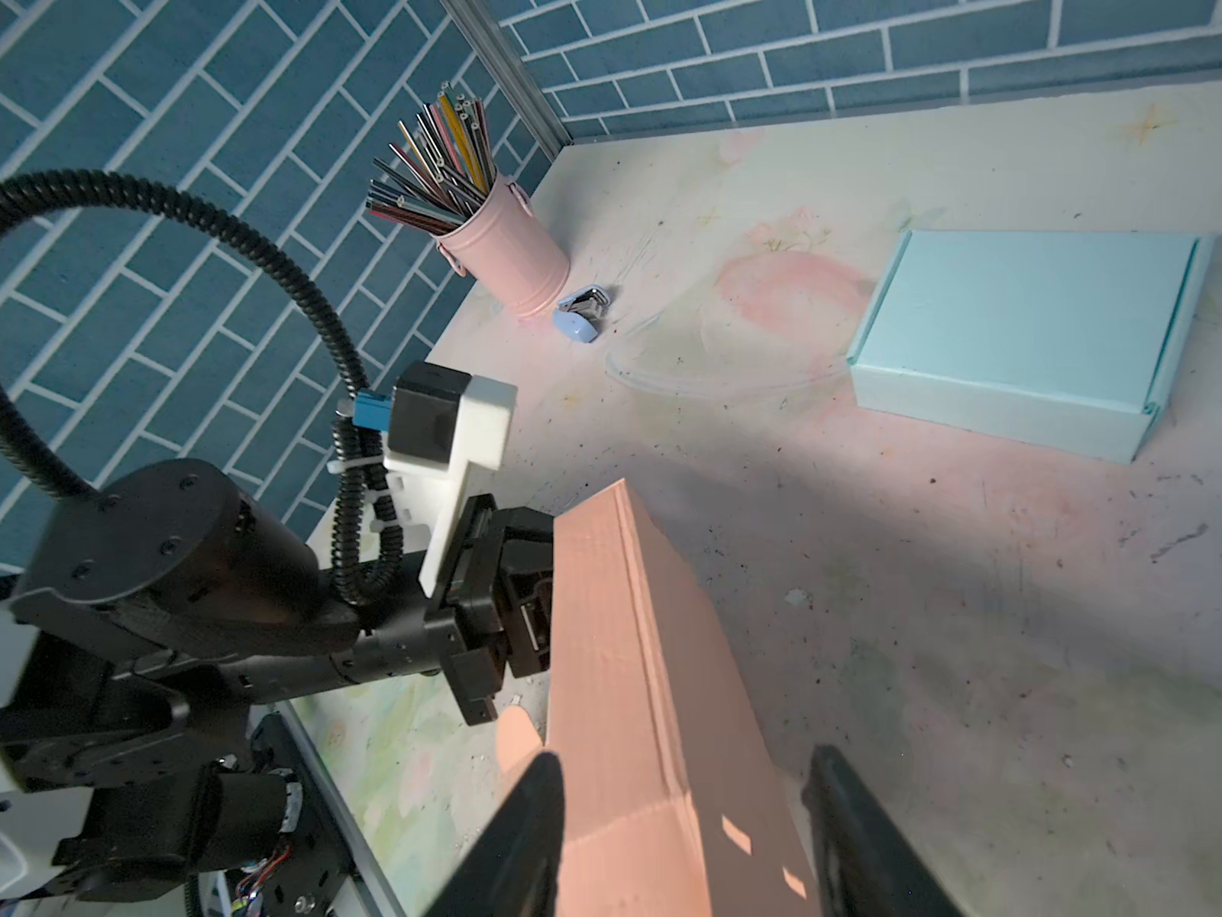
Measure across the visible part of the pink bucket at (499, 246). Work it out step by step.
Real span: about 8.6 cm
Edges: (482, 283), (541, 224)
Span in the image = sqrt((541 - 482)^2 + (283 - 224)^2) = 83 px
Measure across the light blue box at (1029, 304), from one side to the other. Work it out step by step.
Real span: about 11.3 cm
Edges: (1002, 435), (1045, 232)
Span in the image = sqrt((1045 - 1002)^2 + (435 - 232)^2) = 208 px
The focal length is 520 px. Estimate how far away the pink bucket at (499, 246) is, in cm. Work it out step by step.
Depth = focal length * real span / span in the image = 520 * 8.6 / 83 = 53.9 cm
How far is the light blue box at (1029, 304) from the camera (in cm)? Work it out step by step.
Depth = focal length * real span / span in the image = 520 * 11.3 / 208 = 28.2 cm
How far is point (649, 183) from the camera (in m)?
0.59
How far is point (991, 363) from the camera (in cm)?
28.5
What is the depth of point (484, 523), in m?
0.28
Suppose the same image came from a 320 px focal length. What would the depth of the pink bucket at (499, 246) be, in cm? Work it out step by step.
Depth = focal length * real span / span in the image = 320 * 8.6 / 83 = 33.2 cm
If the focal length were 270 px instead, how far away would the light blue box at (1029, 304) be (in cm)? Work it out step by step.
Depth = focal length * real span / span in the image = 270 * 11.3 / 208 = 14.7 cm
